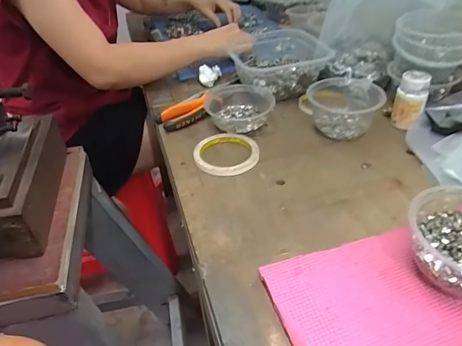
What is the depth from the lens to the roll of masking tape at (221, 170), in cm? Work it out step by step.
Opposite edges: (192, 154), (259, 154)
True size across the view ≈ 10.2 cm
Size in the image = 259 − 192 = 67 px
Focal length ≈ 380 px
Distance from the camera = focal length × true size / size in the image = 380 × 10.2 / 67 = 57.9 cm
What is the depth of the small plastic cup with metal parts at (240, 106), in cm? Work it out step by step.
Opposite edges: (203, 104), (275, 104)
True size across the view ≈ 12.4 cm
Size in the image = 275 − 203 = 72 px
Distance from the camera = focal length × true size / size in the image = 380 × 12.4 / 72 = 65.4 cm
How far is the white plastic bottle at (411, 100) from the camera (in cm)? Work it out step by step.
Opposite edges: (418, 70), (403, 130)
True size across the view ≈ 9.6 cm
Size in the image = √((418 − 403)² + (130 − 70)²) = 62 px
Distance from the camera = focal length × true size / size in the image = 380 × 9.6 / 62 = 58.8 cm
